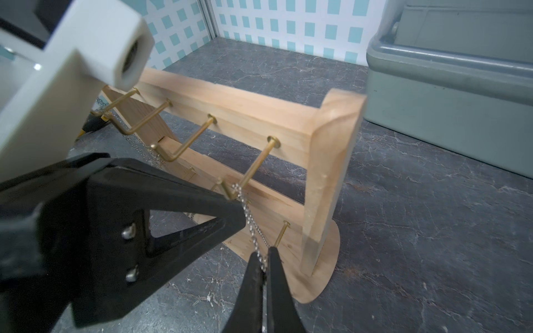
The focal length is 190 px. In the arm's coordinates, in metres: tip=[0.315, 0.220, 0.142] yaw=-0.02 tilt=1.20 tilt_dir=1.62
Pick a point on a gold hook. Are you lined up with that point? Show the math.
Gold hook: pixel (256, 164)
Spot straight below the gripper: (283, 305)
Gap right in the image ≈ 0.004 m
Gap up in the image ≈ 0.025 m
Image right, in the arm's axes = (cos(yaw), sin(yaw)) = (cos(-0.02), sin(-0.02)) = (1.000, -0.020)
Image up, in the arm's axes = (-sin(yaw), cos(yaw)) = (0.020, 1.000)
Move = gap right × image right + gap up × image up = 0.004 × (1.000, -0.020) + 0.025 × (0.020, 1.000) = (0.005, 0.025) m
New position = tip + move = (0.315, 0.220) + (0.005, 0.025) = (0.320, 0.245) m
Length of the move = √(0.005² + 0.025²) = 0.025 m
Lined up (within 0.02 m)? 0.025 ≥ 0.02, so no
